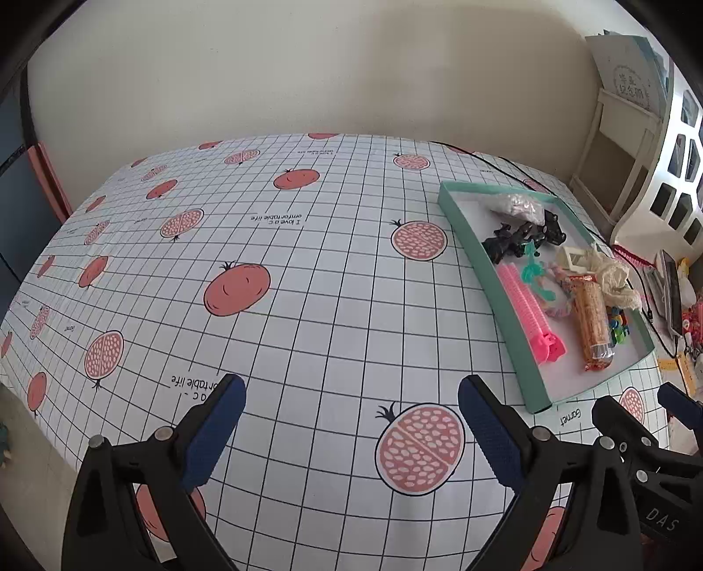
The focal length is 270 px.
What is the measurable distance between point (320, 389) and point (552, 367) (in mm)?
209

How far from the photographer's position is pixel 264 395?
188 mm

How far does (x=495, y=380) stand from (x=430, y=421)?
0.220 feet

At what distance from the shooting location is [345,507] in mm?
141

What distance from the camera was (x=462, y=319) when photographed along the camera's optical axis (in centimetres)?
22.8

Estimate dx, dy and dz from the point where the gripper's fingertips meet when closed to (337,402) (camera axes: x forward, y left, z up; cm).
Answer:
(5.6, 1.0, -3.8)

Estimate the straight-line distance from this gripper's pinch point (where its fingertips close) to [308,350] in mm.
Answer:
87

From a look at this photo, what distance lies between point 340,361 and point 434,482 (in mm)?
117

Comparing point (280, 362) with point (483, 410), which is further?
point (280, 362)

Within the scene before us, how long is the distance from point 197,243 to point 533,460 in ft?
1.18

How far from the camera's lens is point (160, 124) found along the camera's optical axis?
52.9cm

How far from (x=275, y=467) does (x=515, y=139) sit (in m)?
0.75

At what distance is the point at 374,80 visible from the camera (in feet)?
1.45

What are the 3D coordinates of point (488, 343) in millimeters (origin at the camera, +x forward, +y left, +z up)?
(213, -120, -36)

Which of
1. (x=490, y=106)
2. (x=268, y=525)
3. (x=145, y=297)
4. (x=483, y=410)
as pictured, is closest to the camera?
(x=483, y=410)

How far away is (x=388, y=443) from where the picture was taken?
0.17 m

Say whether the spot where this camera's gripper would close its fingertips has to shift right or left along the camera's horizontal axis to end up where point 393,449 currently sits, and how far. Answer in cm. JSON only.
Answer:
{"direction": "right", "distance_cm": 3.0}

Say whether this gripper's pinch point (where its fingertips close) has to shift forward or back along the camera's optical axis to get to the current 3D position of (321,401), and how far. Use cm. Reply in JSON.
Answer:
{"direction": "forward", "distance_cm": 5.7}

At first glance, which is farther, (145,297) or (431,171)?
(431,171)

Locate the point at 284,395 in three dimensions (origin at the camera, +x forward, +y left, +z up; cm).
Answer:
(18.9, 4.9, -6.9)

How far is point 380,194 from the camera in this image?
0.35 meters

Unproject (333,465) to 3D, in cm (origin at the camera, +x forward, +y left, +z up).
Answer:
(15.9, 1.2, -11.0)

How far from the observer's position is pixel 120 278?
0.26 metres

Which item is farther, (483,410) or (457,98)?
(457,98)

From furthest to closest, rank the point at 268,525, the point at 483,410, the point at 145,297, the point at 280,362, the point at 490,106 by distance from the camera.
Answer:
the point at 490,106, the point at 145,297, the point at 280,362, the point at 268,525, the point at 483,410

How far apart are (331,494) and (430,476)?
68mm

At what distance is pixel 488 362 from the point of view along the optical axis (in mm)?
203
